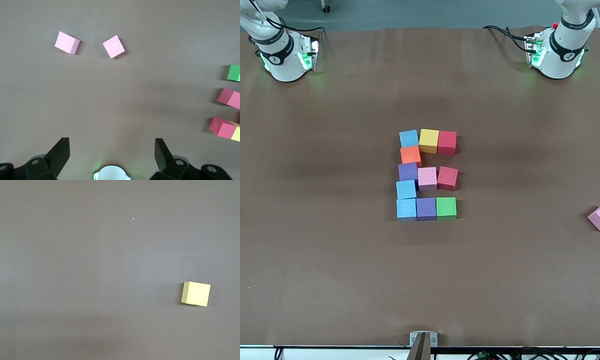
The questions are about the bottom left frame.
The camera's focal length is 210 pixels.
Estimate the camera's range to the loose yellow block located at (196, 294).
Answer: That's 23.3 in.
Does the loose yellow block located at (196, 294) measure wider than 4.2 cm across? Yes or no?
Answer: yes
